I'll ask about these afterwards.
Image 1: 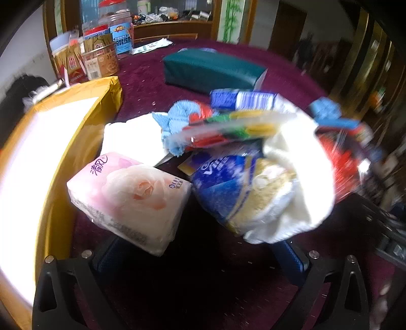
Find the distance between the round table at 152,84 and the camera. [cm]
22.9 cm
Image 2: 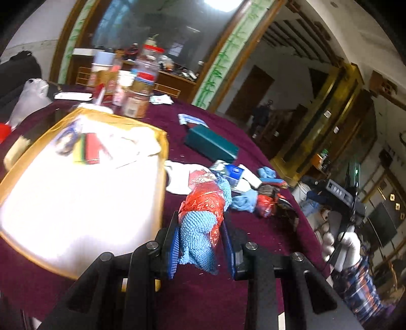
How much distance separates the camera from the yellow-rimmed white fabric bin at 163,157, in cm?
28.7 cm
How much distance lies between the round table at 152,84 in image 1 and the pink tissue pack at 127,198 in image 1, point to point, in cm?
22.7 cm
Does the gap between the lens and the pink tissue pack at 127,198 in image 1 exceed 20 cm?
nope
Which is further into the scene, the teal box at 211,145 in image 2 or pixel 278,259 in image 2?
the teal box at 211,145 in image 2
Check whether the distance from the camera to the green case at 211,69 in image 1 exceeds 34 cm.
nope
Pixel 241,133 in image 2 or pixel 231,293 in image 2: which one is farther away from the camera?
pixel 241,133 in image 2
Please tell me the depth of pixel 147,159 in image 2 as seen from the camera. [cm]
29.8 cm
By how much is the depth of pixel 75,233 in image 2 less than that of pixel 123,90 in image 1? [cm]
8.5 cm
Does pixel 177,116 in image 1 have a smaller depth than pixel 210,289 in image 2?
yep
